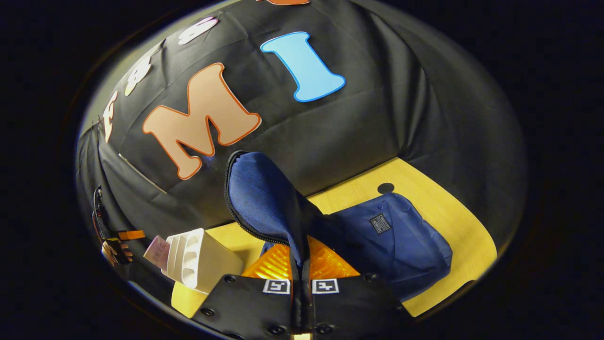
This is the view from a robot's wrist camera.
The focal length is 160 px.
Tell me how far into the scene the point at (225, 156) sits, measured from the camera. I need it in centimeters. 40.7
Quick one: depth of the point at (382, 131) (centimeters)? 42.7
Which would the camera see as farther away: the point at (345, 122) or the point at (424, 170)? point at (424, 170)
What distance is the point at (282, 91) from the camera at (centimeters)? 34.6
